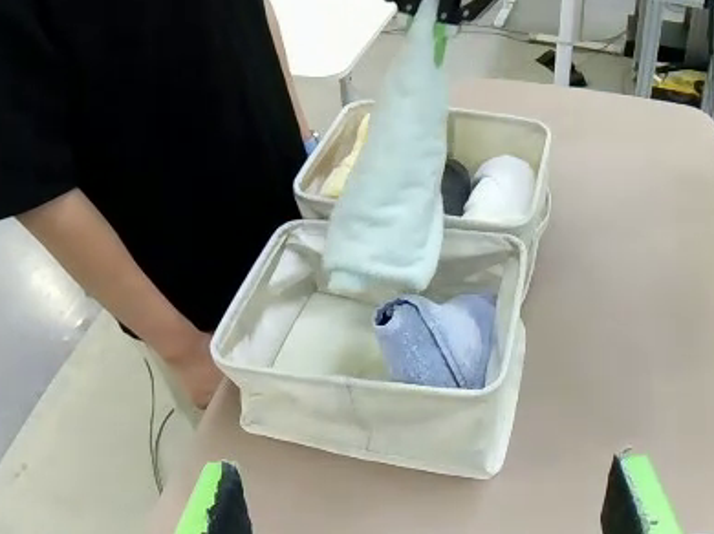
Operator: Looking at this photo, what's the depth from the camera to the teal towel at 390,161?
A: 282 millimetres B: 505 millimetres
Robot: B
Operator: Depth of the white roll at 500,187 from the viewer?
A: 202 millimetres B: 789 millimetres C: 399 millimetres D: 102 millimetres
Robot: B
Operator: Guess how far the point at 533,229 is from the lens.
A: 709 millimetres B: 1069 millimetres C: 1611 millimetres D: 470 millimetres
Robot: A
